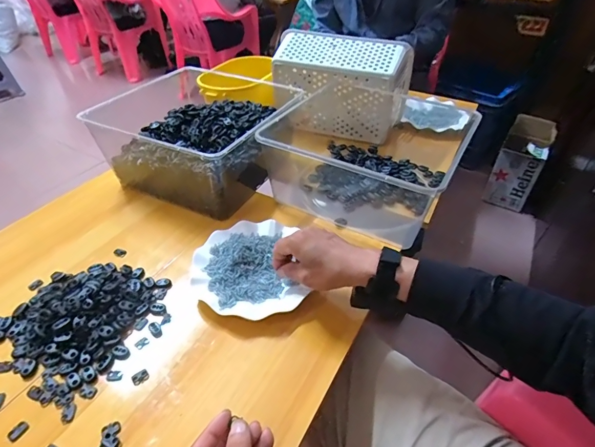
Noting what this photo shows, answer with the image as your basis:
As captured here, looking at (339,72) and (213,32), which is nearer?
(339,72)

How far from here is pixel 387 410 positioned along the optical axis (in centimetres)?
47.3

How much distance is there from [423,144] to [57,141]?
1823 mm

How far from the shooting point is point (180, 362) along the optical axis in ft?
1.47

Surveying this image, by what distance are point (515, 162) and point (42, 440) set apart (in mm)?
1569

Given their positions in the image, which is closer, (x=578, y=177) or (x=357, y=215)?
(x=357, y=215)

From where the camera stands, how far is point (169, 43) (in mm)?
2564

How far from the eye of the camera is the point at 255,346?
1.544ft

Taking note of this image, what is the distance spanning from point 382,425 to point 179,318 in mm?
295

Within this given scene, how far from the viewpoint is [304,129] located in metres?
0.90

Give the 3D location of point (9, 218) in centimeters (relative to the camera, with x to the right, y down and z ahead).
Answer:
(-113.1, -1.9, 145.1)

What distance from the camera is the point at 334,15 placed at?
137.2 cm

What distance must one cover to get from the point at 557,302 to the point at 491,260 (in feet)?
4.34

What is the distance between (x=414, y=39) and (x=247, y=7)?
121.9 centimetres

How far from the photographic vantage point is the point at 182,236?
63.1cm

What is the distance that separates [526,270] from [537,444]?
1.26 meters

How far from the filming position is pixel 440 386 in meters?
0.48

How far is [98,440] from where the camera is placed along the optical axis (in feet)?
1.24

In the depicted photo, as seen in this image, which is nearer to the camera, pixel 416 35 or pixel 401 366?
pixel 401 366

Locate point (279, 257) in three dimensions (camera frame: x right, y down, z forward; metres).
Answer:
(-0.024, 0.045, 0.490)

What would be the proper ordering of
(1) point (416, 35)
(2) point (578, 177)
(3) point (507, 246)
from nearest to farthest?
1. (1) point (416, 35)
2. (2) point (578, 177)
3. (3) point (507, 246)

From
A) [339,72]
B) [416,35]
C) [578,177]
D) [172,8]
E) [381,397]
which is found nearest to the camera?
[381,397]

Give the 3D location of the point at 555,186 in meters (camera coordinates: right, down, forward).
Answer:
(0.985, -0.140, 1.410)
